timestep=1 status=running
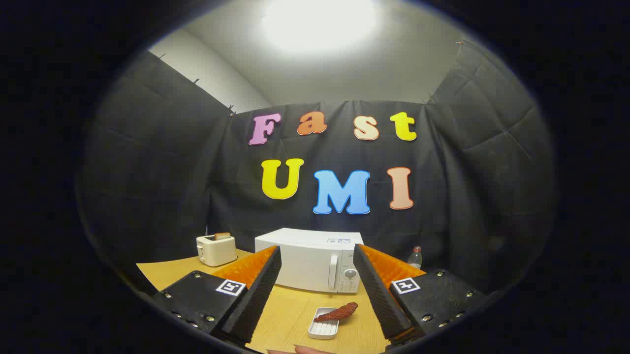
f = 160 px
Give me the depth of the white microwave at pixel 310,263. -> The depth is 19.0 in.
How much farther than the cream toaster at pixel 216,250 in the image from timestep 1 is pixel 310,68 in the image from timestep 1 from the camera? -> It's 46.6 in deeper.
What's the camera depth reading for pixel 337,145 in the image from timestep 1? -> 42.1 in.
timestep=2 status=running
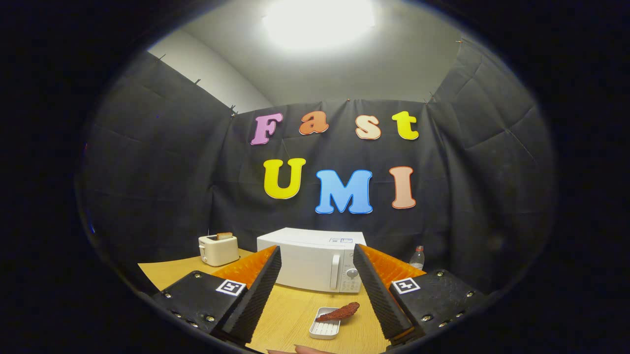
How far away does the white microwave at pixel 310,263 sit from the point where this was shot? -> Its depth is about 19.0 in.
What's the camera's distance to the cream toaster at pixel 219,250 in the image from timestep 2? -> Roughly 24.1 in.
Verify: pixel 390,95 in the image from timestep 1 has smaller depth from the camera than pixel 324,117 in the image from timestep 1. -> No
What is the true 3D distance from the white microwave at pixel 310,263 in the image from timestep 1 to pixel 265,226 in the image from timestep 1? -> roughly 24.2 in
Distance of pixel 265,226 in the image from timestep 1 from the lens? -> About 39.4 in.
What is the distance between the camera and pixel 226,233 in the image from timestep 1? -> About 28.3 in.
